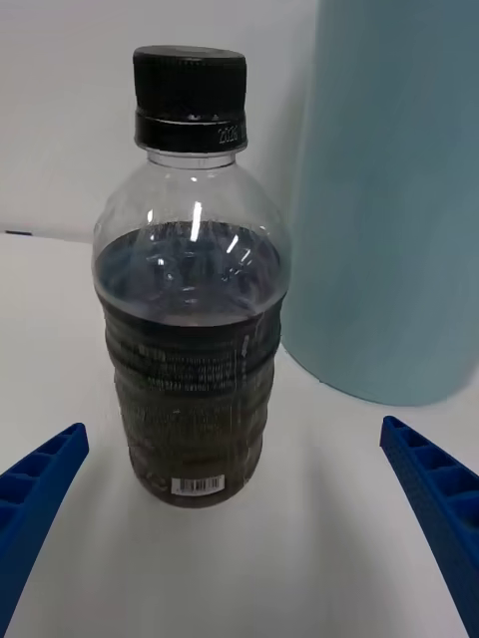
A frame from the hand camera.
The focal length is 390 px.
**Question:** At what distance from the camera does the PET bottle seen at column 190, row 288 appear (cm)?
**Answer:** Somewhere near 11.4 cm.

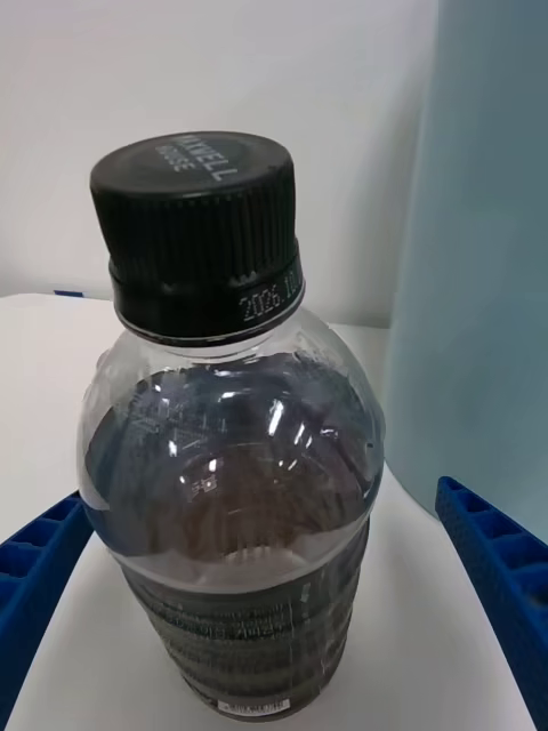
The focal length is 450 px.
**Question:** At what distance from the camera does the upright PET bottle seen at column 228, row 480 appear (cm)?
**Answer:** Somewhere near 8.3 cm.

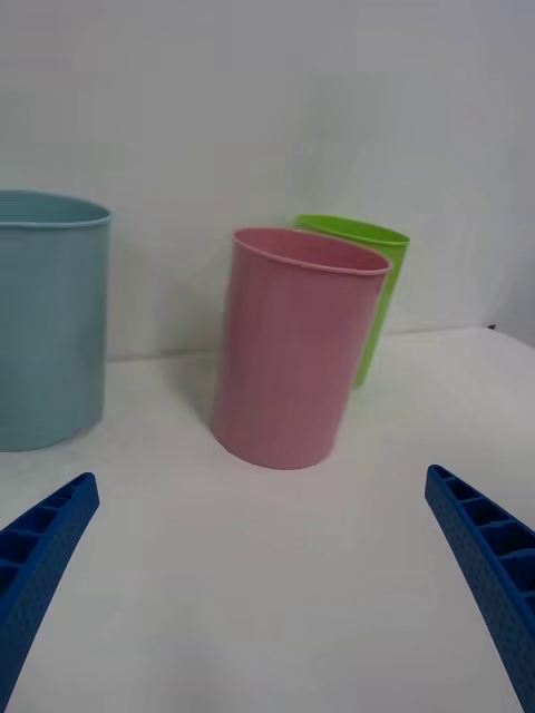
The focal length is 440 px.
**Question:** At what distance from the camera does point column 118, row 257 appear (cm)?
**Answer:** Somewhere near 54.7 cm.

